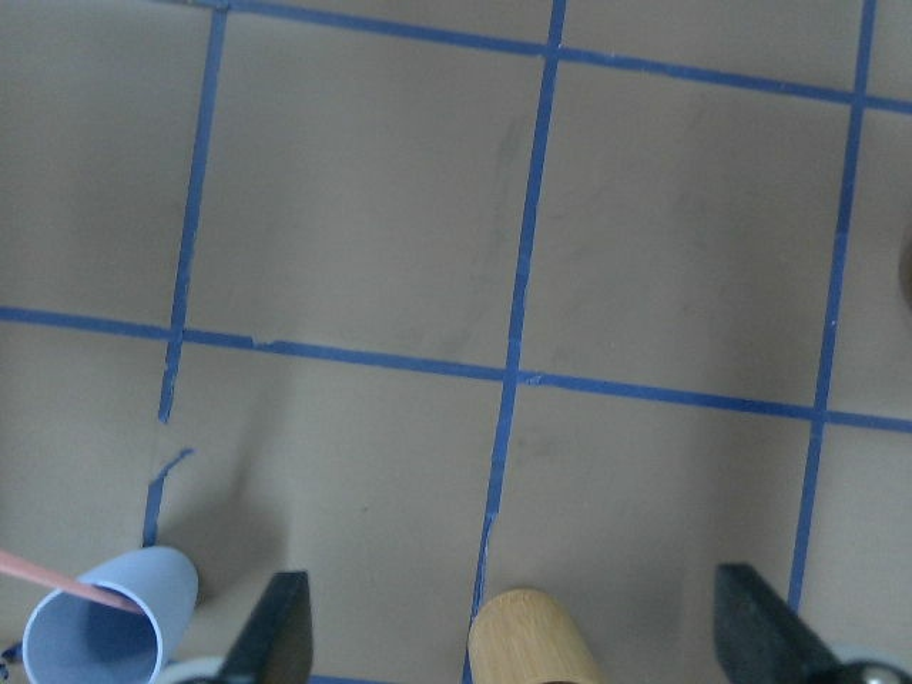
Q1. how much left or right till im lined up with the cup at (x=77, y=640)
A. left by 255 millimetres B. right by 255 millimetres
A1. A. left by 255 millimetres

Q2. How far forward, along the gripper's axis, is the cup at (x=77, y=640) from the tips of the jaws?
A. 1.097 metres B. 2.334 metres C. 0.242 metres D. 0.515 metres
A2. C. 0.242 metres

